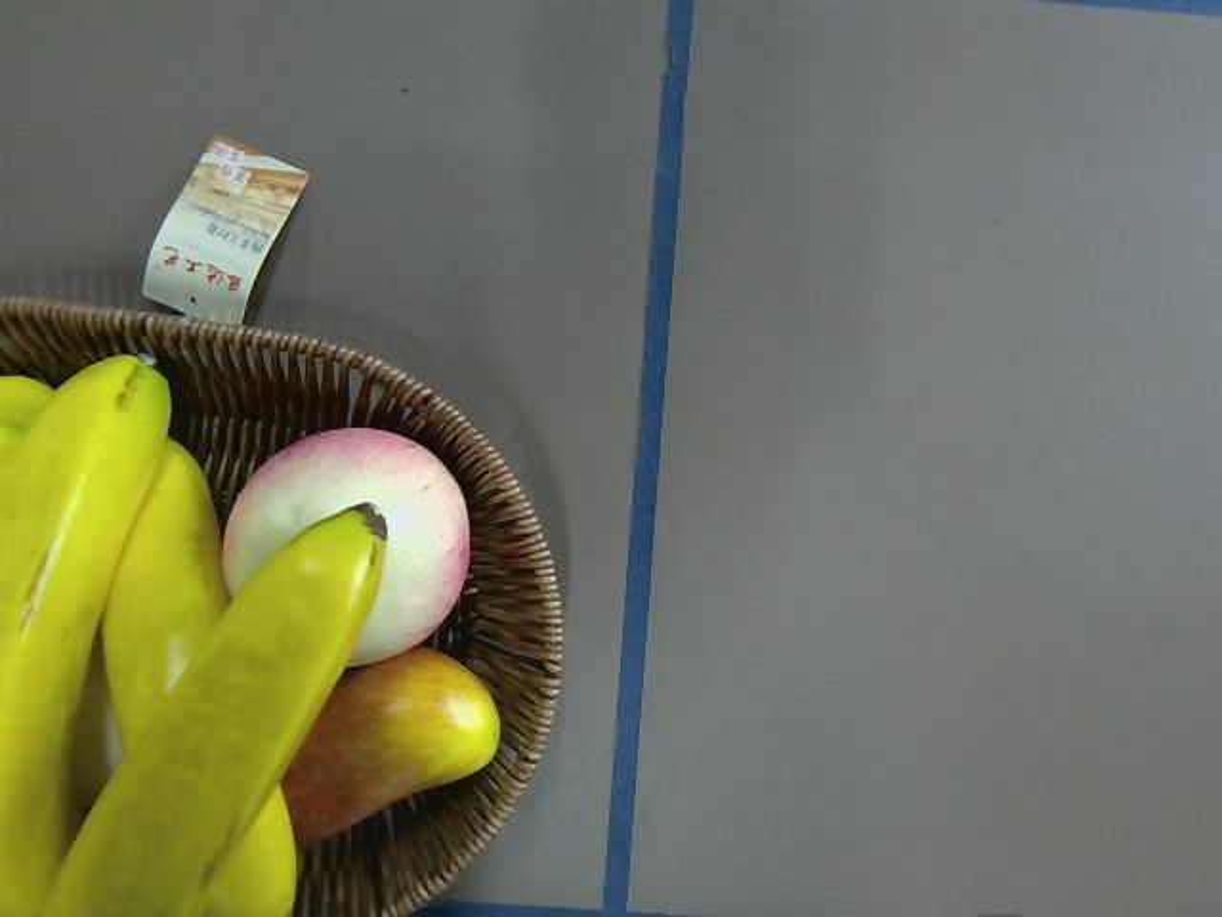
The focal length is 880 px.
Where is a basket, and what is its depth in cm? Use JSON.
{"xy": [252, 390], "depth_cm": 34.2}
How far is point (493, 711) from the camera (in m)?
0.327
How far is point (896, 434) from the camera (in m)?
0.366
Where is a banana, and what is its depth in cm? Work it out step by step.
Pixel: (197, 774)
Endpoints: (173, 690), (289, 761)
Apparent span = √((289 − 173)² + (761 − 690)²) = 136 px
Real span ≈ 3.7 cm
Depth = focal length × real span ÷ apparent span = 880 × 3.7 ÷ 136 = 23.9 cm
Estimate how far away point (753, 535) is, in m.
0.367
